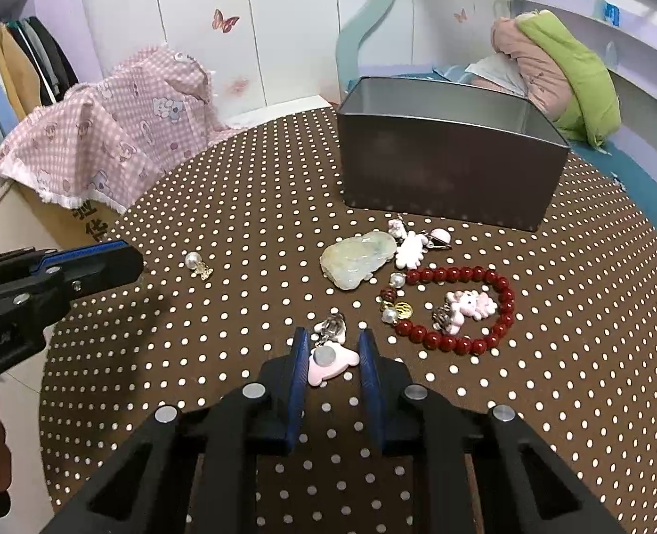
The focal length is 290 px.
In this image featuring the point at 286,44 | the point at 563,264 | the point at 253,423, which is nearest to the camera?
the point at 253,423

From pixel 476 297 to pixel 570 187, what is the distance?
185 mm

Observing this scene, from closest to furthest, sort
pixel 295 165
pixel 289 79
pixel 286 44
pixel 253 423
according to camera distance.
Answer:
pixel 253 423, pixel 295 165, pixel 286 44, pixel 289 79

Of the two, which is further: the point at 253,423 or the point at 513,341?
the point at 513,341

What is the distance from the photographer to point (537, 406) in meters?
0.099

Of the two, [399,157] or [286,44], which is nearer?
[399,157]

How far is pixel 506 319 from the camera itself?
0.126 m

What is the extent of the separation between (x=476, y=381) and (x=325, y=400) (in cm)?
7.0

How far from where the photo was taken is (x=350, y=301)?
0.150 meters

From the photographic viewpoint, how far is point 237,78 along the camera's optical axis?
111.5cm

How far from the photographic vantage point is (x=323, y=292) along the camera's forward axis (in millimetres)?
156

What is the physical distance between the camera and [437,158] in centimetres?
15.0

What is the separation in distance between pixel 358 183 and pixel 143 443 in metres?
0.175

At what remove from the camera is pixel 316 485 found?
94mm

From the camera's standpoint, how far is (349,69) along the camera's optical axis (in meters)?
1.200

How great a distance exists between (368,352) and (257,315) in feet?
0.229

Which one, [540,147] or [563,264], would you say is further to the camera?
[563,264]

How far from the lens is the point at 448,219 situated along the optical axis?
7.14 inches

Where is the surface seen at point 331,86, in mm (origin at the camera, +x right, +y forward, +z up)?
(14, 1273, 912)

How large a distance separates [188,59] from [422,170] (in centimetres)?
110.1

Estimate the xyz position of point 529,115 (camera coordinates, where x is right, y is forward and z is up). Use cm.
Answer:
(16.1, 16.9, 12.2)

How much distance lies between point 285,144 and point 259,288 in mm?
175

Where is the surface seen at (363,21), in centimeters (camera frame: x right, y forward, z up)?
(16.5, 102.0, 117.7)
